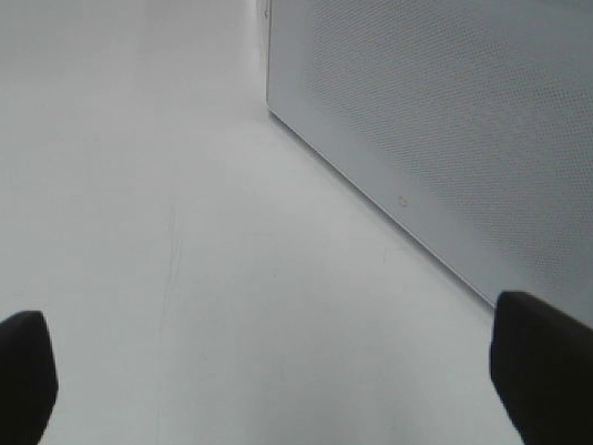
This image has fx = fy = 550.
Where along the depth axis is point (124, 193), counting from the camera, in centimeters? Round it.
I'd say 46 centimeters.
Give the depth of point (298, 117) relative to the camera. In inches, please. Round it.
Roughly 20 inches.
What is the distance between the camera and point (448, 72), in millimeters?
I'd say 340 millimeters.
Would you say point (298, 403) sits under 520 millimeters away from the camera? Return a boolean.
true
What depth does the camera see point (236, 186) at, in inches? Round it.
It's about 19 inches away.
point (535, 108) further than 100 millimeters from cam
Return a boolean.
true
